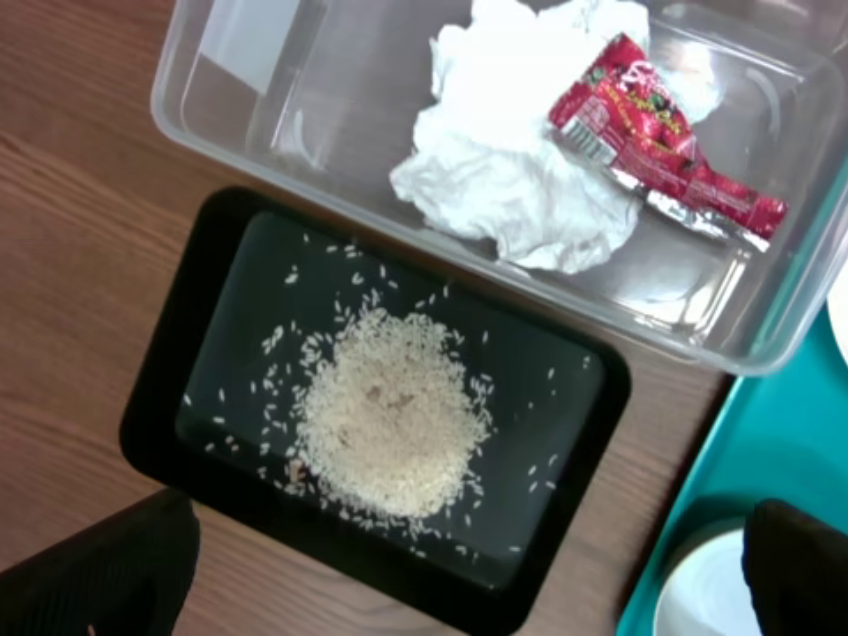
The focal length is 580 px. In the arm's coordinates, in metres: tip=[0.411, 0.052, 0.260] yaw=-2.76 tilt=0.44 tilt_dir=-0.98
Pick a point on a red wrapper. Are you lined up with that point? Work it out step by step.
Red wrapper: pixel (619, 117)
Where the gripper would land: (513, 365)
Offset right in the image ≈ 0.057 m
Offset up in the image ≈ 0.140 m
Image right, in the arm's axes = (cos(yaw), sin(yaw)) = (cos(-2.76), sin(-2.76)) = (-0.928, -0.372)
Image up, in the arm's axes = (-sin(yaw), cos(yaw)) = (0.372, -0.928)
Move = offset right × image right + offset up × image up = 0.057 × (-0.928, -0.372) + 0.140 × (0.372, -0.928) = (-0.001, -0.151) m
Goal = tip + move = (0.411, 0.052) + (-0.001, -0.151) = (0.410, -0.099) m
Distance to move = √((-0.001)² + (-0.151)²) = 0.151 m
Lined up (within 0.02 m)? 0.151 ≥ 0.02, so no
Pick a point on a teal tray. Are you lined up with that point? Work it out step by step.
Teal tray: pixel (808, 447)
Where the gripper would land: (513, 365)
Offset right in the image ≈ 0.174 m
Offset up in the image ≈ -0.045 m
Image right, in the arm's axes = (cos(yaw), sin(yaw)) = (cos(-2.76), sin(-2.76)) = (-0.928, -0.372)
Image up, in the arm's axes = (-sin(yaw), cos(yaw)) = (0.372, -0.928)
Move = offset right × image right + offset up × image up = 0.174 × (-0.928, -0.372) + (-0.045) × (0.372, -0.928) = (-0.178, -0.023) m
Goal = tip + move = (0.411, 0.052) + (-0.178, -0.023) = (0.233, 0.029) m
Distance to move = √((-0.178)² + (-0.023)²) = 0.179 m
Lined up (within 0.02 m)? 0.179 ≥ 0.02, so no
